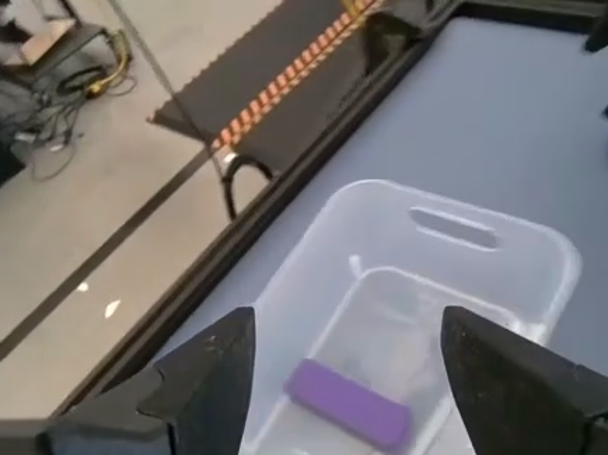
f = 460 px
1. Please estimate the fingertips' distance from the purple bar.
17.4 cm.
